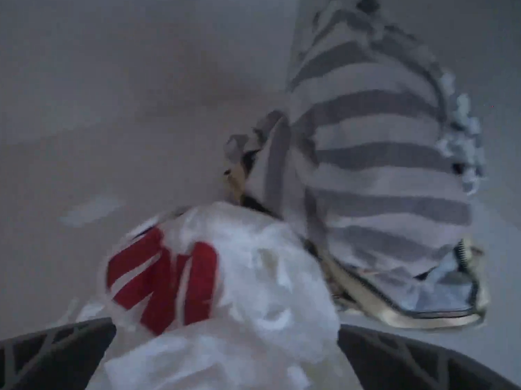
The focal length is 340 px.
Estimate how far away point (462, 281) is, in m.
0.26
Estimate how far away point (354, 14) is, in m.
0.20
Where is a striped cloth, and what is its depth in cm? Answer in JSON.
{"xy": [371, 165], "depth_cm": 17.9}
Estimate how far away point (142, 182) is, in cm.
36.5
